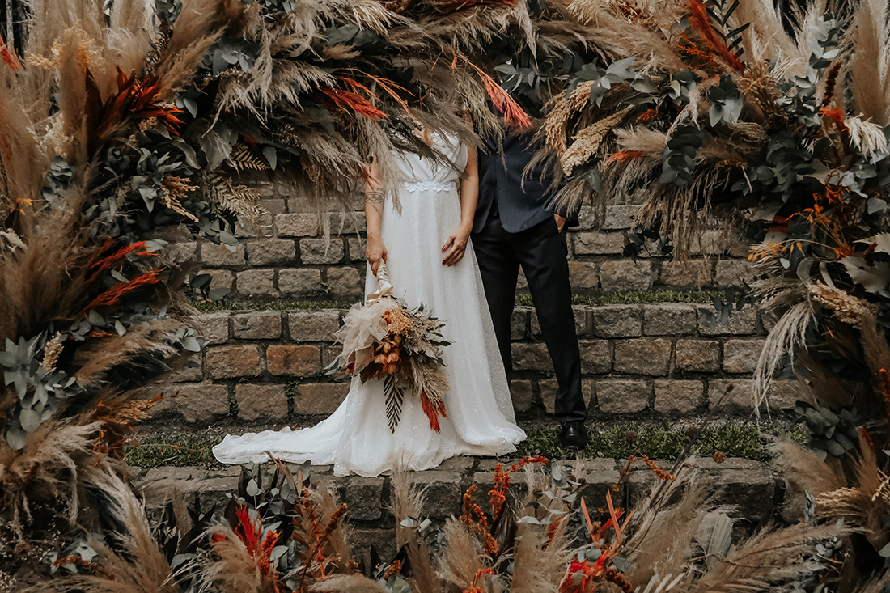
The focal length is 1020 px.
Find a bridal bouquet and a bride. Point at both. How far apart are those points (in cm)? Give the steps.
Bridal bouquet: pixel (396, 351), depth ≈ 386.5 cm
Bride: pixel (451, 299), depth ≈ 427.3 cm
Difference in the image plane ≈ 28.6 cm
Depth difference = 427.3 - 386.5 = 40.8 cm
Straight-line distance = √(difference in the image plane² + depth difference²) = √(28.6² + 40.8²) = 49.8 cm
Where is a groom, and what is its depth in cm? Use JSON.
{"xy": [541, 263], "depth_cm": 412.2}
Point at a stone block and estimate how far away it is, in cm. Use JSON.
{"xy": [194, 403], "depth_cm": 469.0}
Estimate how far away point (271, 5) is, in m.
2.28
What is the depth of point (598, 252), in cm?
488.7
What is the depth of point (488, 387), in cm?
429.5
